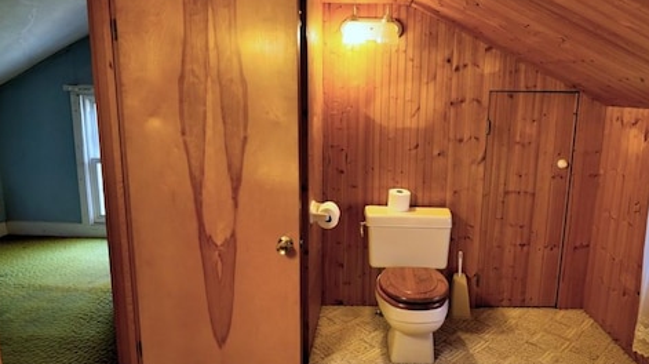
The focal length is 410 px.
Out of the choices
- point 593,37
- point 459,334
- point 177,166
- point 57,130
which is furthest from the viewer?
point 57,130

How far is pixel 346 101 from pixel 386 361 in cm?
159

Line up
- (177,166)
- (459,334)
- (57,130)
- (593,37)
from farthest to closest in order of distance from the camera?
(57,130) > (459,334) > (177,166) > (593,37)

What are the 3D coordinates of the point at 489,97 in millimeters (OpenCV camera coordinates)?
(1073, -549, 2547)

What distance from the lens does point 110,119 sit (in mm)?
2002

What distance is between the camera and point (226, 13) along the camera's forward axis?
177 centimetres

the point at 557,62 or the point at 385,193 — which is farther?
the point at 385,193

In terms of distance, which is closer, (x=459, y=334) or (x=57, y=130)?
(x=459, y=334)

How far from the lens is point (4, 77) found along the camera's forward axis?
3723 mm

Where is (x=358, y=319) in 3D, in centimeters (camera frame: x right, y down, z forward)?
(24, 91, 277)

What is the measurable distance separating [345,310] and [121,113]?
185cm

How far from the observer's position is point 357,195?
2770 mm

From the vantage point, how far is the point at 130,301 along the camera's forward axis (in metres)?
2.19

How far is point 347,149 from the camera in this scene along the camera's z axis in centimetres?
272

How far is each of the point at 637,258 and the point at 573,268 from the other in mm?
581

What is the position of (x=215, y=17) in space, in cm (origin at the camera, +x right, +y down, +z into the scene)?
(-46, -70, 178)

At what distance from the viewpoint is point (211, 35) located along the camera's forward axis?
1800 mm

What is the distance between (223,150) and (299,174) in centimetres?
35

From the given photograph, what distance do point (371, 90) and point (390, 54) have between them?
0.84ft

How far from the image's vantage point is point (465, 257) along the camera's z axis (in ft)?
9.12

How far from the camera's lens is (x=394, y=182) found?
2.73 meters

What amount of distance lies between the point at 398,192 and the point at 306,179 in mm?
767

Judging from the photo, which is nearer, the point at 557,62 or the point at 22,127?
the point at 557,62
